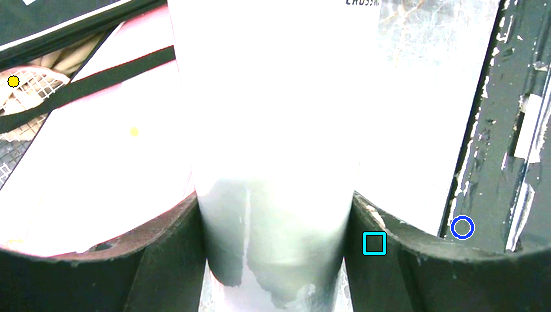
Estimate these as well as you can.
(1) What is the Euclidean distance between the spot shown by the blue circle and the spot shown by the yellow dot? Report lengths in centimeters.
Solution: 51.8 cm.
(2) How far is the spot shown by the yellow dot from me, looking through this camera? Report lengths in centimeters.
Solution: 31.1 cm.
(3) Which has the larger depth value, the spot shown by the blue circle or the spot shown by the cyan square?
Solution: The spot shown by the blue circle.
